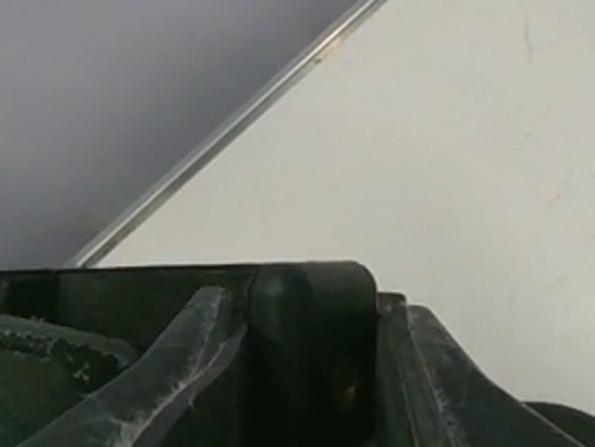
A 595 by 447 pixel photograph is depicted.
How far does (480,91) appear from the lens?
1.470ft

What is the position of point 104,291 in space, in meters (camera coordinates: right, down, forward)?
(-0.034, 0.012, 0.166)

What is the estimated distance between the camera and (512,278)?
1.270ft

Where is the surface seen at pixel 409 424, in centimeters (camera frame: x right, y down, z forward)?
(1.2, 2.2, 10.0)

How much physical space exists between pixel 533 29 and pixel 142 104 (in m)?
0.235

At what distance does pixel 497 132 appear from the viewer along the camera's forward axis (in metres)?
0.430

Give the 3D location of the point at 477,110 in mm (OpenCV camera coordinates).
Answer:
(87, -54, 443)

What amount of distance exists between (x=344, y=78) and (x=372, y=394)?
38.3 cm

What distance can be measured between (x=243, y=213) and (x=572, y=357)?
19.8 centimetres

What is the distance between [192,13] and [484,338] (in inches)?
10.52

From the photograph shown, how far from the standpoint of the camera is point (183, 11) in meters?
0.533

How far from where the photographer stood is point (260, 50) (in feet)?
1.874

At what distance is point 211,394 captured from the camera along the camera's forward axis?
0.103 meters

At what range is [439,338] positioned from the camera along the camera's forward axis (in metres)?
0.125

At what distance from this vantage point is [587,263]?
37.3 centimetres

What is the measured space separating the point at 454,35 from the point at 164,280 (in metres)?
0.349

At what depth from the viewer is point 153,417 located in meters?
0.094
